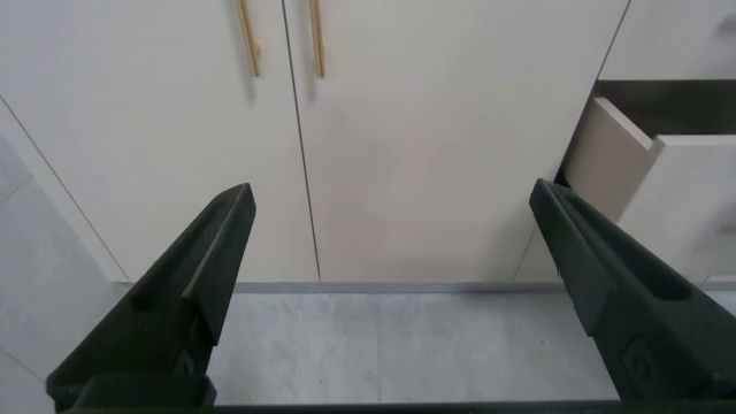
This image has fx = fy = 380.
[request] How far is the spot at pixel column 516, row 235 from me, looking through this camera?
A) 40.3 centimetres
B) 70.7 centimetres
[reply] B)
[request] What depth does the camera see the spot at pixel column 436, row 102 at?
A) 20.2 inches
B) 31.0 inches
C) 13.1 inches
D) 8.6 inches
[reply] A)
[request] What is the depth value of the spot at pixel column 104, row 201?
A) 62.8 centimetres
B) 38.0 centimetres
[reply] A)
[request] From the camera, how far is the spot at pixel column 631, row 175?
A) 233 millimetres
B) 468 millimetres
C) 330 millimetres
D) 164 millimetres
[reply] B)
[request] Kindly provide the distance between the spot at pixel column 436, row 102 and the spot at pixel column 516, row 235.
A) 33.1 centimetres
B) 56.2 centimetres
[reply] A)
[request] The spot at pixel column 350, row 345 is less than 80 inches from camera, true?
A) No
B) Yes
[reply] B)
